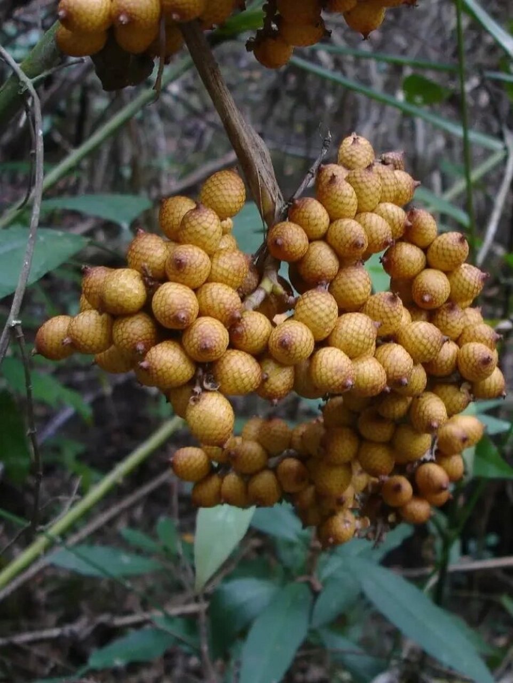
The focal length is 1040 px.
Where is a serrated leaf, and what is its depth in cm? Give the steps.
Location: (102, 561)
Edges: (48, 557), (163, 567)
Size in pixels = sqrt((163 - 48)^2 + (567 - 557)^2) = 115 px
Actual size: about 7.2 cm
Depth = focal length * actual size / size in pixels = 1040 * 7.2 / 115 = 65.1 cm
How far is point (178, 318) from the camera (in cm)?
35.4
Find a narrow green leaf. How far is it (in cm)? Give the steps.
Location: (217, 538)
Edges: (195, 588), (233, 507)
Size in pixels = sqrt((233 - 195)^2 + (588 - 507)^2) = 89 px
Actual size: about 4.5 cm
Depth = focal length * actual size / size in pixels = 1040 * 4.5 / 89 = 52.6 cm
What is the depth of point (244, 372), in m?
0.362
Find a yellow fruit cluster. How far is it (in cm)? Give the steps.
Location: (305, 349)
Edges: (87, 270), (503, 393)
Size in pixels = sqrt((503 - 87)^2 + (393 - 270)^2) = 434 px
Actual size: about 16.1 cm
Depth = focal length * actual size / size in pixels = 1040 * 16.1 / 434 = 38.6 cm
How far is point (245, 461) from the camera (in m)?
0.434
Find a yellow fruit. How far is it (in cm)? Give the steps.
Location: (80, 41)
Edges: (55, 41), (104, 43)
Size in pixels = sqrt((104 - 55)^2 + (43 - 41)^2) = 49 px
Actual size: about 1.6 cm
Depth = focal length * actual size / size in pixels = 1040 * 1.6 / 49 = 34.0 cm
